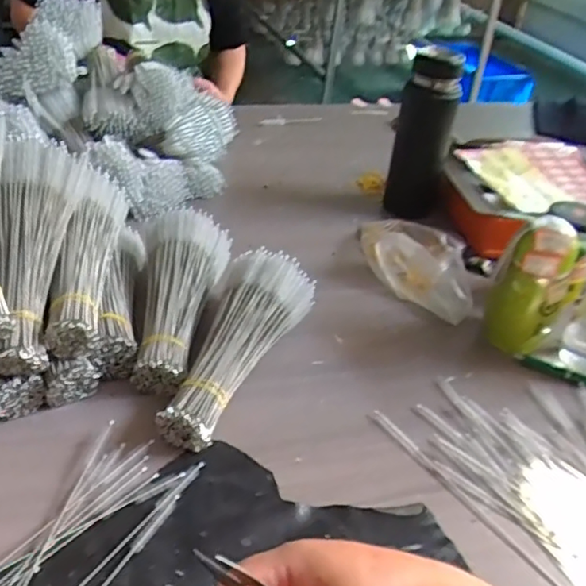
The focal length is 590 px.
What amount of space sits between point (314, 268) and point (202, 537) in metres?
0.423

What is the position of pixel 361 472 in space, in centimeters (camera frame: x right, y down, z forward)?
(6.3, 16.5, 54.7)

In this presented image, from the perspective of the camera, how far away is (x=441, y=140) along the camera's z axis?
85.1cm

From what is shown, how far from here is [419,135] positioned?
860 millimetres

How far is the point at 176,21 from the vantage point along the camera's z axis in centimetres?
122.5

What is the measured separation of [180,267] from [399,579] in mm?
424

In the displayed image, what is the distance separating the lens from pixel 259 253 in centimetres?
66.6

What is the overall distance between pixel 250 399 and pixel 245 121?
71.2cm

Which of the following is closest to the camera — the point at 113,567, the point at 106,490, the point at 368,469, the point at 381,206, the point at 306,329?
the point at 113,567

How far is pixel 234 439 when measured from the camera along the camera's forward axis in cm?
55.0

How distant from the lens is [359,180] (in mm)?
1001

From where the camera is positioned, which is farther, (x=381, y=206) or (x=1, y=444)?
(x=381, y=206)

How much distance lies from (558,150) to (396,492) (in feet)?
2.155

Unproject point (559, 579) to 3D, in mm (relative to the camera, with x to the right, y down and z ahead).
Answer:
(212, 227, 473)

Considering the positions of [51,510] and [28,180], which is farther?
[28,180]

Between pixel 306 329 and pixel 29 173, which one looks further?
pixel 306 329

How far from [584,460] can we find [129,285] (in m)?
0.502

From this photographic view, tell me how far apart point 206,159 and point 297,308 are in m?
0.352

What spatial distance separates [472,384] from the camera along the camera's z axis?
2.072ft

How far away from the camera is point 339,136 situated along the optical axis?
44.52 inches

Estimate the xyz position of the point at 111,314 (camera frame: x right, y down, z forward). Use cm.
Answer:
(-18.6, 2.2, 60.9)

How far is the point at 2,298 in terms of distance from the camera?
0.501m

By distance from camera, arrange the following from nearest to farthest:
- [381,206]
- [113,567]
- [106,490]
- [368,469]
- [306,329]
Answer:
[113,567], [106,490], [368,469], [306,329], [381,206]
